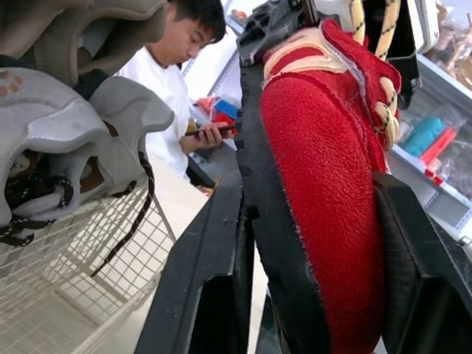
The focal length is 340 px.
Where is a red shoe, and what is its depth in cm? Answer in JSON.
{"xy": [311, 139], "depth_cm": 7.8}
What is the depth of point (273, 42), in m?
0.141
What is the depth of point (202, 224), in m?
0.067
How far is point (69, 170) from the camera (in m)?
0.191
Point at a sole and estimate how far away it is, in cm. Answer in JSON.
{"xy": [302, 322], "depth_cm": 6.4}
